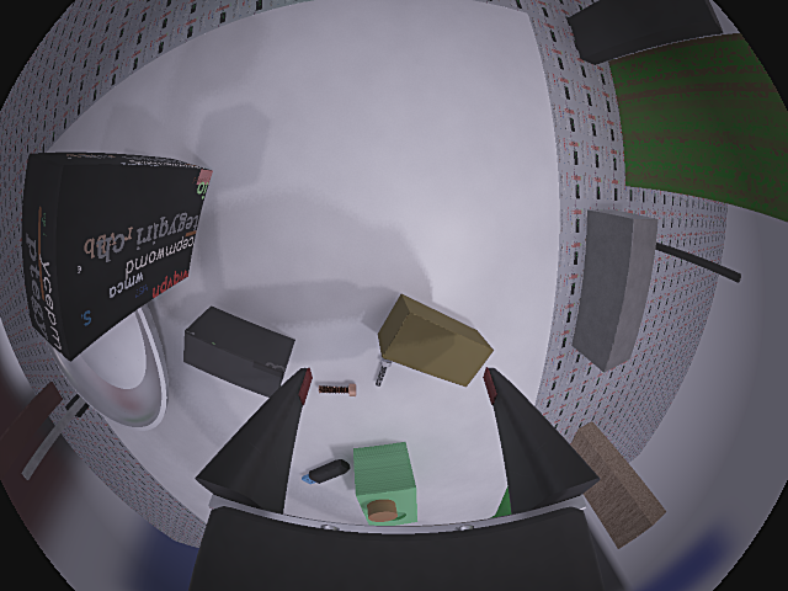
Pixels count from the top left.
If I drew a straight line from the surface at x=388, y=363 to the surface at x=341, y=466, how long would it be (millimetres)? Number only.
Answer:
120
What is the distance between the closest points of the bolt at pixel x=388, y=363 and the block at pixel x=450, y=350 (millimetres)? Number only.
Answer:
12
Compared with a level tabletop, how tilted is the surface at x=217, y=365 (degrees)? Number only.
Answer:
0
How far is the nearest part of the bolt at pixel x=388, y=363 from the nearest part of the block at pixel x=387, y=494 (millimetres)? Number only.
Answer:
74
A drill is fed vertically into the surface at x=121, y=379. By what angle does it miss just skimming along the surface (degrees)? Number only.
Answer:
90
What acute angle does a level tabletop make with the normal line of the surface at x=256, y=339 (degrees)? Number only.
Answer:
0
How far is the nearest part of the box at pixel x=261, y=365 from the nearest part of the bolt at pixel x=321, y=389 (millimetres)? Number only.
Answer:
25
